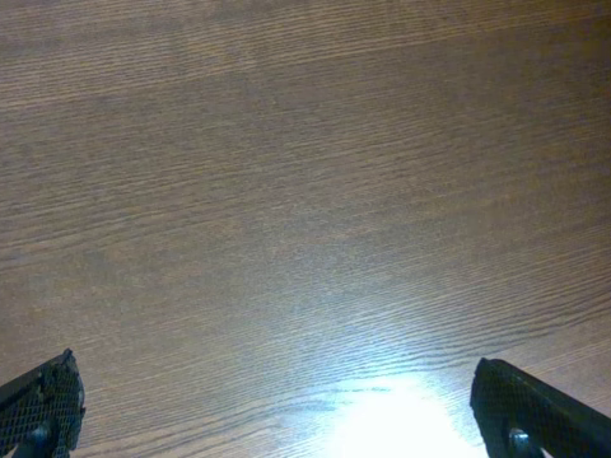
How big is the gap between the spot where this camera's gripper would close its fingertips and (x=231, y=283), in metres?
0.224

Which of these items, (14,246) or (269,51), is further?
(269,51)

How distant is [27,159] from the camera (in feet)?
0.895

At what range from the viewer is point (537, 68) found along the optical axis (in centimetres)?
38.4

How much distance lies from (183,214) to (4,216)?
0.121m

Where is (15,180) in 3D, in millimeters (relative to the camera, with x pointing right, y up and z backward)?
(-200, 34, -271)

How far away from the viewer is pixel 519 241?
0.382 meters

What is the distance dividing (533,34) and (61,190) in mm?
418

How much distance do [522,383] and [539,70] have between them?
1.273 ft

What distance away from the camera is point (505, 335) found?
1.245ft

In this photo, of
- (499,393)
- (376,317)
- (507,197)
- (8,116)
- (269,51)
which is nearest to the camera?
(499,393)

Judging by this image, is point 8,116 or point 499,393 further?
point 8,116

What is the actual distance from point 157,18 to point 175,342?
0.240 meters

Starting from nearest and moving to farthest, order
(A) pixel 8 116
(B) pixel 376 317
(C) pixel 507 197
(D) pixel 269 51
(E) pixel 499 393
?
(E) pixel 499 393 < (A) pixel 8 116 < (D) pixel 269 51 < (B) pixel 376 317 < (C) pixel 507 197

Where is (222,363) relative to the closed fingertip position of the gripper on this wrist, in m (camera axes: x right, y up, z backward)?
(-0.058, -0.068, -0.217)

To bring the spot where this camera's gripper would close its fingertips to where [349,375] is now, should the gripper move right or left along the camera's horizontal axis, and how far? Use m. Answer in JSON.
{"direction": "right", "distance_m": 0.041}

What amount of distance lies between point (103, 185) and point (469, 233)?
0.300m

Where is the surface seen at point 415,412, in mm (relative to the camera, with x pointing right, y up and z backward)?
(93, -156, -357)

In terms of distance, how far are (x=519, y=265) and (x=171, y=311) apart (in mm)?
305

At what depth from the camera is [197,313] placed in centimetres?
30.6

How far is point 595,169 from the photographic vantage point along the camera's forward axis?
40.3 centimetres

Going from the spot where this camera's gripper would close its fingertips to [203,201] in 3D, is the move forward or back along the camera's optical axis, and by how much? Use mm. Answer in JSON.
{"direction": "forward", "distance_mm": 211}

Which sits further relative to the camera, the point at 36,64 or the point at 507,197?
the point at 507,197

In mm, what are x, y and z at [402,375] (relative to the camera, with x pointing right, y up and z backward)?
(81, -124, -353)

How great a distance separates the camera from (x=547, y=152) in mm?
389

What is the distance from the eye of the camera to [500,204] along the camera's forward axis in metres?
0.376

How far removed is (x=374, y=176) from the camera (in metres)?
0.343
